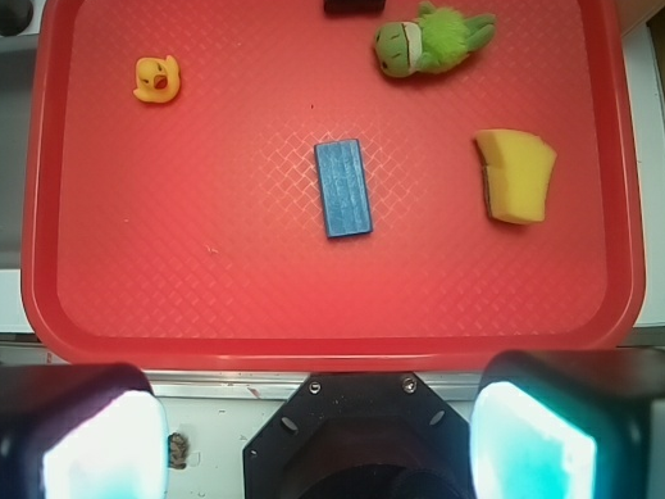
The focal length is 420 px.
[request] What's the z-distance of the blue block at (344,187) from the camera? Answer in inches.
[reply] 10.6 in
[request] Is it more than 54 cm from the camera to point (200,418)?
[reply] no
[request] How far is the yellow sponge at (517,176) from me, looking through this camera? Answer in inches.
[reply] 10.2 in
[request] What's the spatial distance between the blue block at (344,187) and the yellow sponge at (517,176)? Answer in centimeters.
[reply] 10.5 cm
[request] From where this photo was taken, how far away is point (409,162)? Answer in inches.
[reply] 11.4 in
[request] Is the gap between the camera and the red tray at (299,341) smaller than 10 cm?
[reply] no
